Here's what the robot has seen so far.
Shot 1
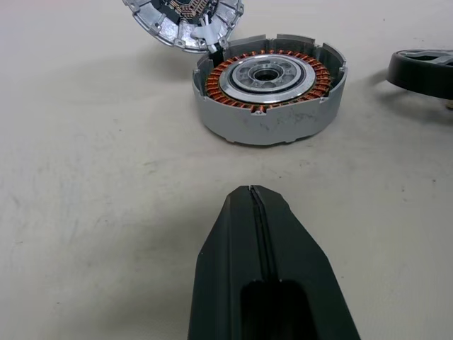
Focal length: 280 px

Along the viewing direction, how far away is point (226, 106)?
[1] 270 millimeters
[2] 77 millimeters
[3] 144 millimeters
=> 3
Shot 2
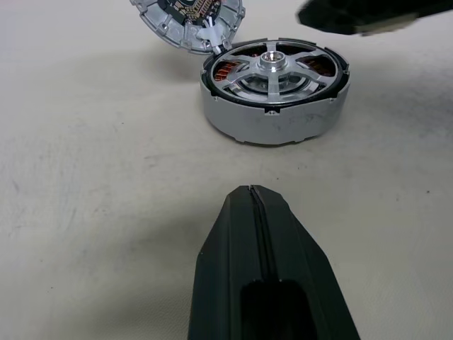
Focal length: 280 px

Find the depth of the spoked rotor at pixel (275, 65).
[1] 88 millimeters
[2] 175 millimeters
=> 2
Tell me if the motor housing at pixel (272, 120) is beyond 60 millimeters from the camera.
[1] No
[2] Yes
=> 2
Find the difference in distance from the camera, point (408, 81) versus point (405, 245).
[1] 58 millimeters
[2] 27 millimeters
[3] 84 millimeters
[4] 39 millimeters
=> 3
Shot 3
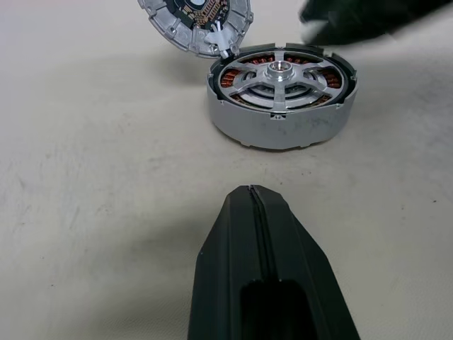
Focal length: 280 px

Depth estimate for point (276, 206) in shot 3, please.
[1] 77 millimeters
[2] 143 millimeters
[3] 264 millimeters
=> 1
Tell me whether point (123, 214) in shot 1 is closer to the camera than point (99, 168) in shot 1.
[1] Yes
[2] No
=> 1
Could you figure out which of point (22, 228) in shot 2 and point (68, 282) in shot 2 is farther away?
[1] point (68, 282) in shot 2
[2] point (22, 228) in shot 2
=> 2
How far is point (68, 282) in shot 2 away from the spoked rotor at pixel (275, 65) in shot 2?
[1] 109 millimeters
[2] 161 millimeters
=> 2
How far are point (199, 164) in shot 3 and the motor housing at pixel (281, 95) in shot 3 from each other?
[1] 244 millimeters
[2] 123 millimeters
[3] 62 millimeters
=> 3
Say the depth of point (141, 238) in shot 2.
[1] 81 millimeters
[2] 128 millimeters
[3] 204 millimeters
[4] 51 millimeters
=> 2
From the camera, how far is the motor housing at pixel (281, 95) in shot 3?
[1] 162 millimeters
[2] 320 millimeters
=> 1
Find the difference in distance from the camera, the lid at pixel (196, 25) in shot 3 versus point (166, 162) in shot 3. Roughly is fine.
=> 27 millimeters
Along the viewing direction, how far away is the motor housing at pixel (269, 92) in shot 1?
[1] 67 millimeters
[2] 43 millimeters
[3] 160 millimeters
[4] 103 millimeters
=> 3
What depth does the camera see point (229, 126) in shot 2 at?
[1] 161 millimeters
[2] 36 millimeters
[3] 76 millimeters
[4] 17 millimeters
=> 1
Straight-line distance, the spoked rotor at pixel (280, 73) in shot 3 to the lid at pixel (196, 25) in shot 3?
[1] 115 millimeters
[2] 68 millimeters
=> 2
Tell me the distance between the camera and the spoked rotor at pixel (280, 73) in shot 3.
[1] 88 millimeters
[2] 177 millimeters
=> 2
